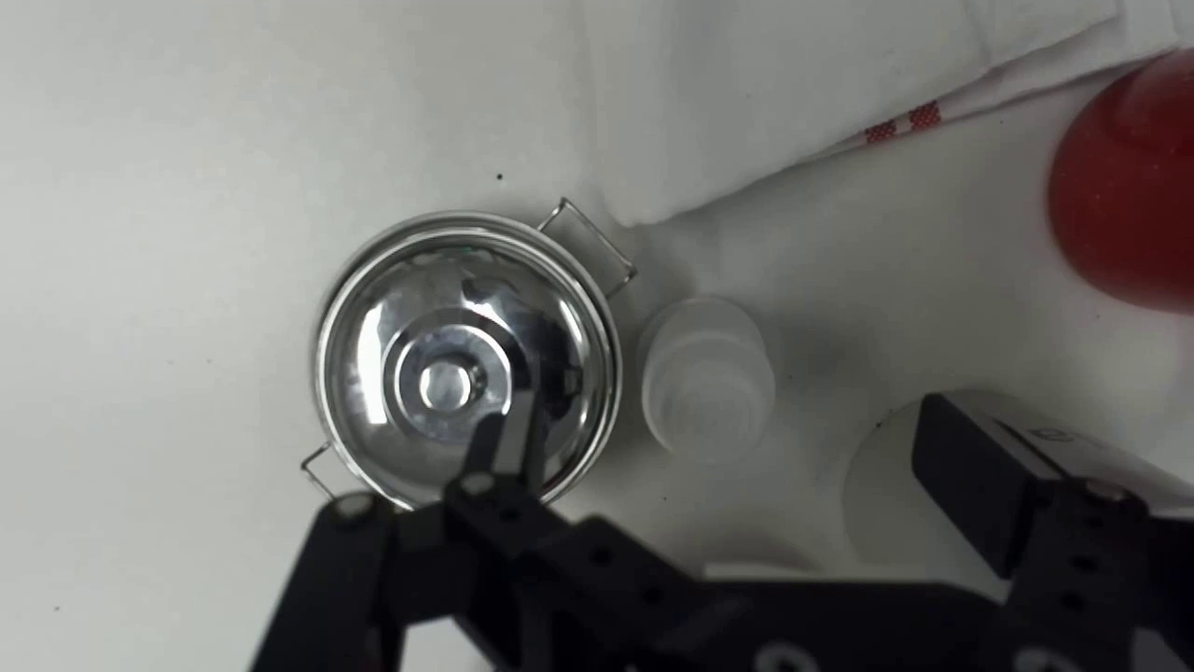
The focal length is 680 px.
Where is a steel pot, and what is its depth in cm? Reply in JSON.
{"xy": [466, 301], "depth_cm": 20.9}
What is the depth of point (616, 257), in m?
0.242
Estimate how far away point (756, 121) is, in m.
0.197
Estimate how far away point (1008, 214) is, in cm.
22.9
